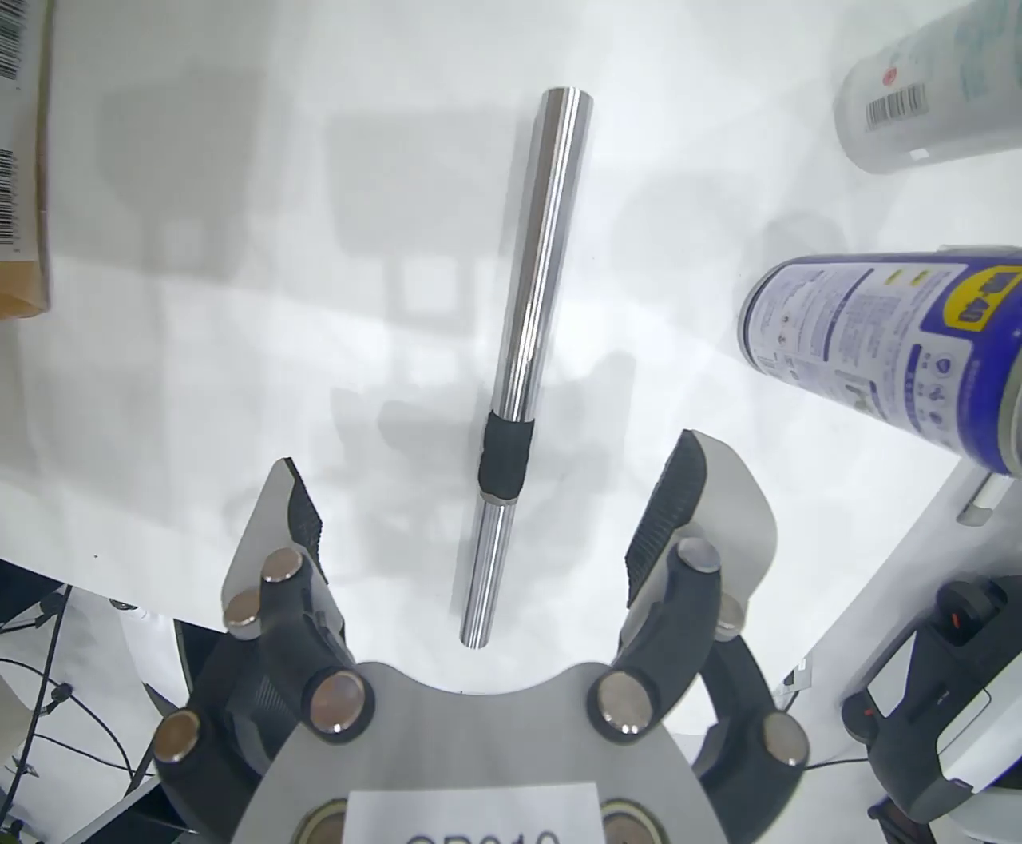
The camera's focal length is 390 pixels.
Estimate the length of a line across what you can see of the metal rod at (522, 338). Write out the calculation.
Actual size ≈ 22.9 cm
Opposite edges: (466, 645), (568, 88)
Size in pixels = √((568 - 466)² + (645 - 88)²) = 566 px
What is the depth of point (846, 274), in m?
0.105
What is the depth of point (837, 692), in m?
1.020
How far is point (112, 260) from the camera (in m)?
0.140
